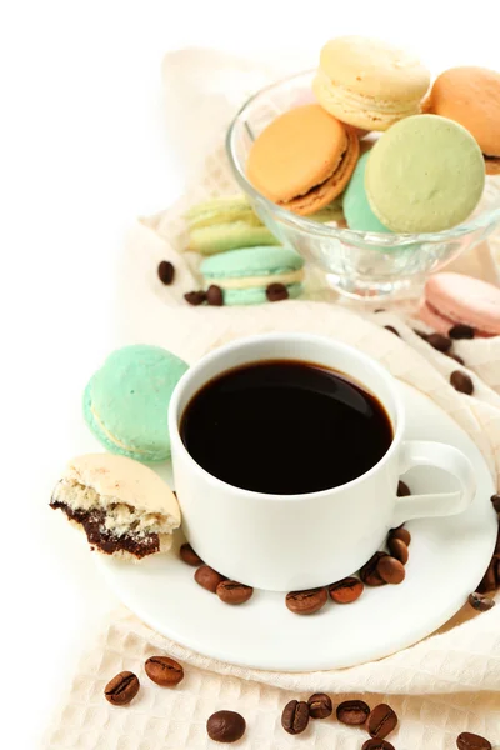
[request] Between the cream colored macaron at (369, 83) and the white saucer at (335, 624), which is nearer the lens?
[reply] the white saucer
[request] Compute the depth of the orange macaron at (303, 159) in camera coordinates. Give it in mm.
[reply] 589 millimetres
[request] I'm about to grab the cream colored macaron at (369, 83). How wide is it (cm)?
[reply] 4.5 centimetres
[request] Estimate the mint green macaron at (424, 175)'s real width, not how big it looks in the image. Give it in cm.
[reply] 4.7 centimetres
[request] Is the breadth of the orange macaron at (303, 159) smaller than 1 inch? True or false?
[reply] false
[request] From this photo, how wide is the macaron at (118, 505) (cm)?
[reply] 4.2 centimetres
